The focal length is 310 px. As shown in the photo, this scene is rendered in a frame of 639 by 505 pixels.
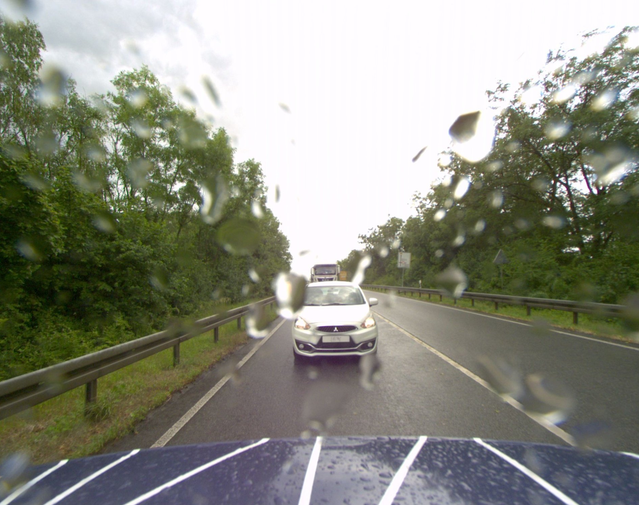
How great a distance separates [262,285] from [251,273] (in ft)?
8.37

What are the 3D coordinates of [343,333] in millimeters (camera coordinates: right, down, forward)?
(441, 1483, 5453)

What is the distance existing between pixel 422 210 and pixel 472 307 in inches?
571

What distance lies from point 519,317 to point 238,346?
1007cm

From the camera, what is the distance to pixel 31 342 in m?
6.87

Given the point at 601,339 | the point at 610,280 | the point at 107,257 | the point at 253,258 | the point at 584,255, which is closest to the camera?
the point at 601,339

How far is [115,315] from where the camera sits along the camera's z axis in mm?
8797

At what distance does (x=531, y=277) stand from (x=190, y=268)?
586 inches

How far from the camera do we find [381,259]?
187ft

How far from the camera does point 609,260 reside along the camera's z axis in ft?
35.4

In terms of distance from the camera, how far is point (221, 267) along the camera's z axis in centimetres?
1854

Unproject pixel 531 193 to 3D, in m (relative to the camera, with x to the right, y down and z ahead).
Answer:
(11.78, -3.19, 17.36)

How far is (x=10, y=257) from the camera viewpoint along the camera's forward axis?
627 cm

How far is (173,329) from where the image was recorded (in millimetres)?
10398

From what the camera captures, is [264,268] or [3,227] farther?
[264,268]

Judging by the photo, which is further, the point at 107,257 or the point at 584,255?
the point at 584,255

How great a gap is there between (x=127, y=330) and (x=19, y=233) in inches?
150

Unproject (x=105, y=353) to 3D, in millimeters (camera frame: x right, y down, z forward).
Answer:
(-4917, 2327, 6849)

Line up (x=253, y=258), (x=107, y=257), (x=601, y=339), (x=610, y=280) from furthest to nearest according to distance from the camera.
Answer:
(x=253, y=258) → (x=610, y=280) → (x=107, y=257) → (x=601, y=339)

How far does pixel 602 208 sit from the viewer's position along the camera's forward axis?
14.6 metres

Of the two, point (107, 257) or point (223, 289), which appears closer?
point (107, 257)

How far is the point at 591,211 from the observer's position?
1334cm

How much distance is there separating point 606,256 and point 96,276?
16.6 metres
